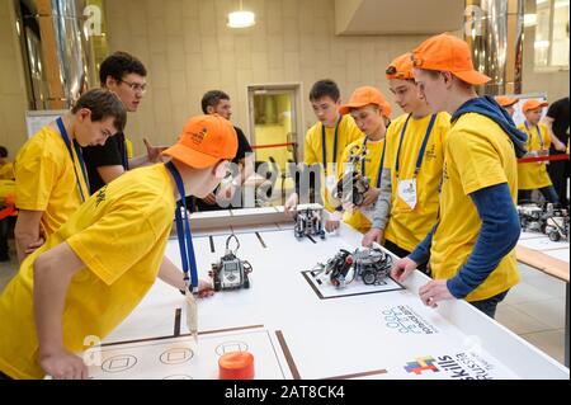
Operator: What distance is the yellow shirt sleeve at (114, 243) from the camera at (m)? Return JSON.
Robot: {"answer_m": 1.730}
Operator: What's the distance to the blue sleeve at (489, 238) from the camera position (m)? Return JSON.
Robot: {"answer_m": 1.916}
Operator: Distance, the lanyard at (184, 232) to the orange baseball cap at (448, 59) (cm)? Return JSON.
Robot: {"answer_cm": 108.8}
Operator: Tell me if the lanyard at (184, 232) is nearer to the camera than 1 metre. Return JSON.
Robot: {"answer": false}
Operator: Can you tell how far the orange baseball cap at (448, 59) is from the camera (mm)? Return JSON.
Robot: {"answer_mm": 2049}
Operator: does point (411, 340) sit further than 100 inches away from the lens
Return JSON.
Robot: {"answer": false}
